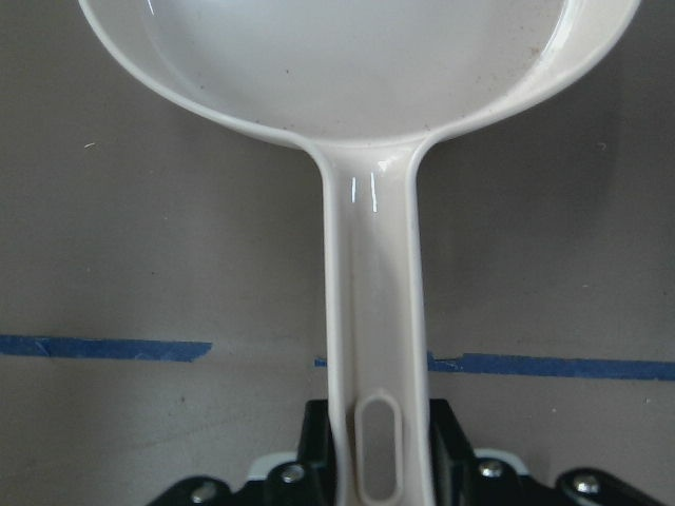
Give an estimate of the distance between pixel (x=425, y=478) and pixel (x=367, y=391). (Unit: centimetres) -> 2.8
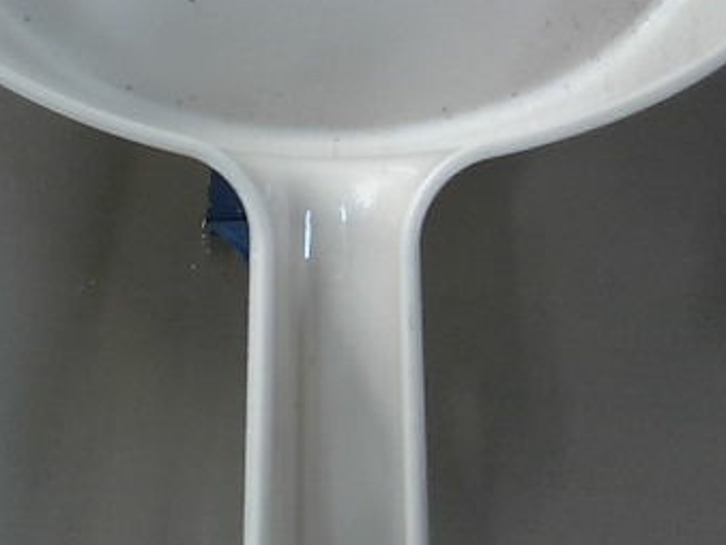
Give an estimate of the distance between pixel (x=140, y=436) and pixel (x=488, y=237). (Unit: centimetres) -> 9.4
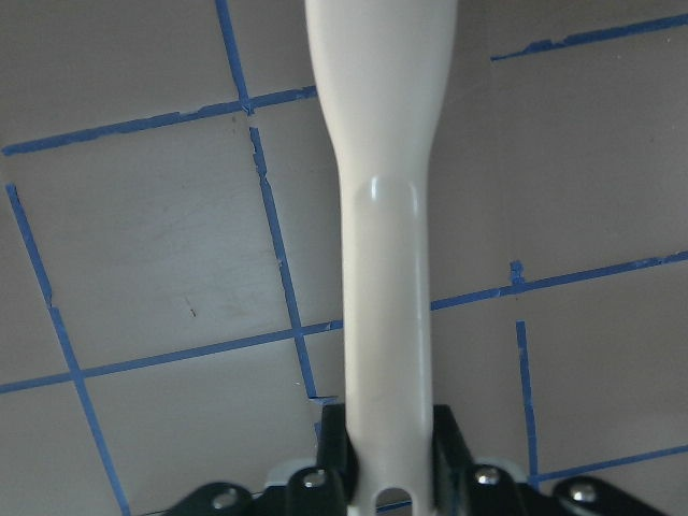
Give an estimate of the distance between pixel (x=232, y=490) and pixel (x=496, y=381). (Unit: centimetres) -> 50.4
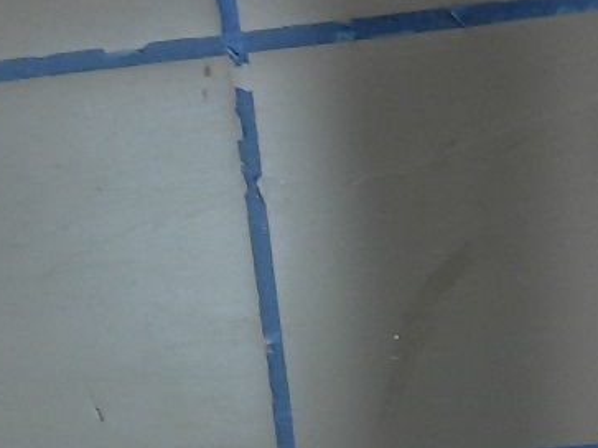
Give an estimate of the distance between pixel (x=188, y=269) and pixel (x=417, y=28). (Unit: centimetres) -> 16.4
